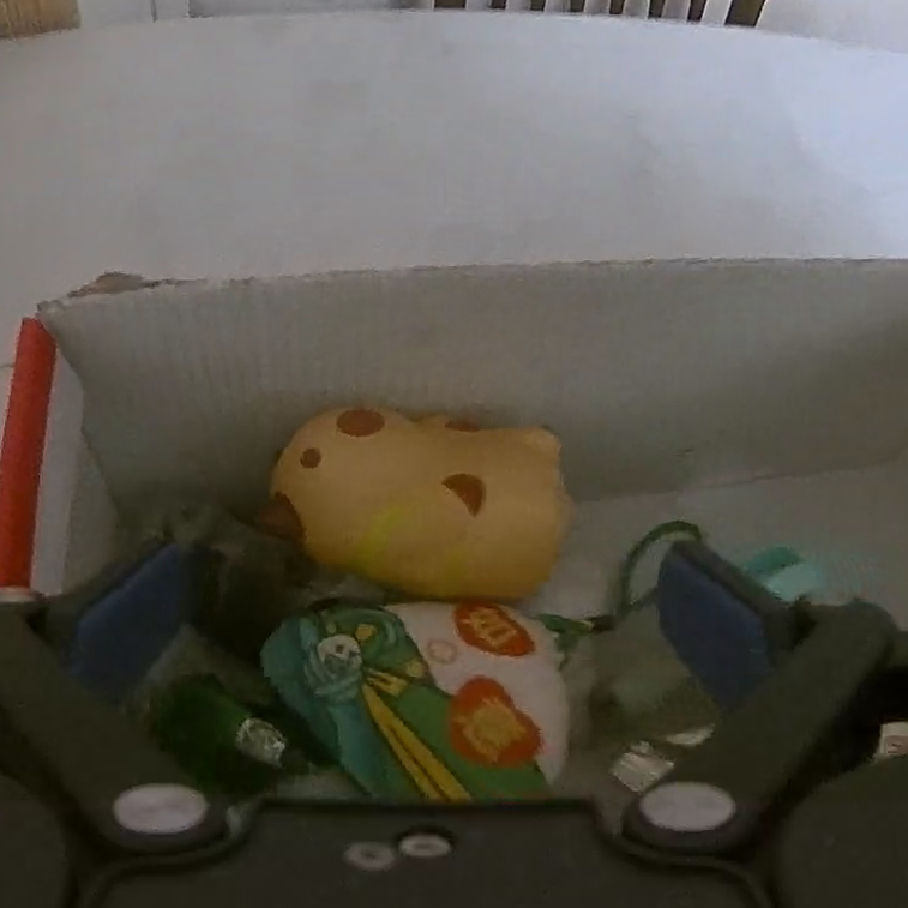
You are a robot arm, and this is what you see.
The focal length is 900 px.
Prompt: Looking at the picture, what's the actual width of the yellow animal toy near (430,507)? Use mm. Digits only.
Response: 44

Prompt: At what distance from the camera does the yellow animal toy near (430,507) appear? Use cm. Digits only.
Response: 21.0

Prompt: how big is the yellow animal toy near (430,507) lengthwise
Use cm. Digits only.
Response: 7.4

